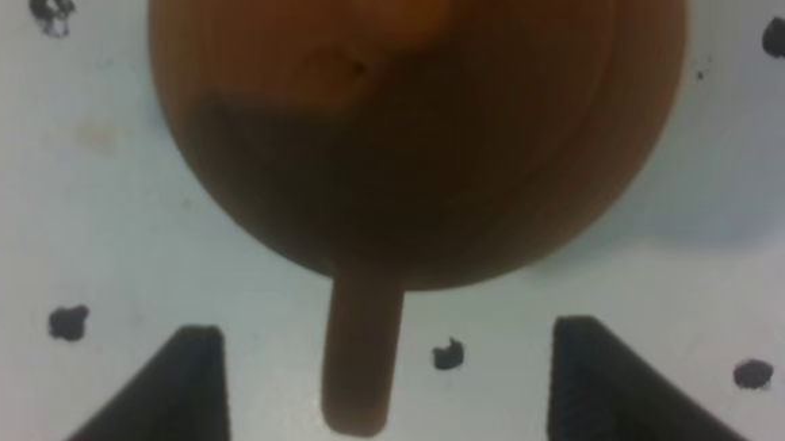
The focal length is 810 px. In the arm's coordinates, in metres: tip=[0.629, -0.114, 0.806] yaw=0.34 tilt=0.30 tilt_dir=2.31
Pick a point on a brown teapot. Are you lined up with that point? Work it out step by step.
Brown teapot: at (414, 41)
Spot straight below the gripper: (384, 347)
Offset right in the picture: about 0.005 m
Offset up in the picture: about 0.046 m
Picture right, in the arm's axes = (cos(yaw), sin(yaw)) = (cos(0.34), sin(0.34)) = (0.943, 0.333)
Picture up, in the arm's axes = (-sin(yaw), cos(yaw)) = (-0.333, 0.943)
Move = offset right * picture right + offset up * picture up = 0.005 * (0.943, 0.333) + 0.046 * (-0.333, 0.943) = (-0.011, 0.045) m
Goal = tip + move = (0.629, -0.114) + (-0.011, 0.045) = (0.618, -0.069) m
Length of the move = sqrt((-0.011)^2 + 0.045^2) = 0.046 m
Lined up (within 0.02 m)? 0.046 >= 0.02, so no
